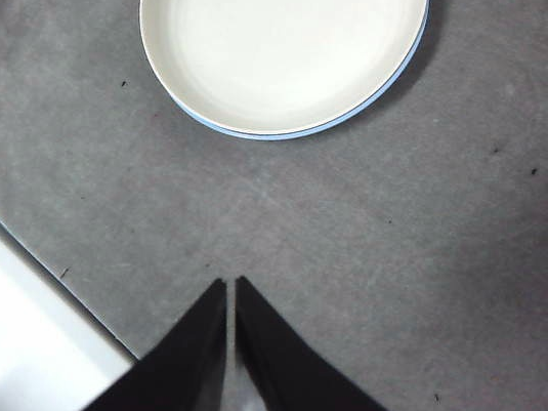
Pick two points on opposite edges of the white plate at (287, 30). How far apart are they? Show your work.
Physical size ≈ 19.7 cm
Opposite edges: (141, 38), (421, 38)
Size in pixels = 421 - 141 = 280 px
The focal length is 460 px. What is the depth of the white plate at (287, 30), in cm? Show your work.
Distance from the camera = focal length × physical size / size in pixels = 460 × 19.7 / 280 = 32.4 cm
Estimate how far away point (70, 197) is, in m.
0.372
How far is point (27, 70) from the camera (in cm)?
41.5
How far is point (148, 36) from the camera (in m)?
0.353
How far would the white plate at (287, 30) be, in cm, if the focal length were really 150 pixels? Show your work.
Distance from the camera = focal length × physical size / size in pixels = 150 × 19.7 / 280 = 10.6 cm
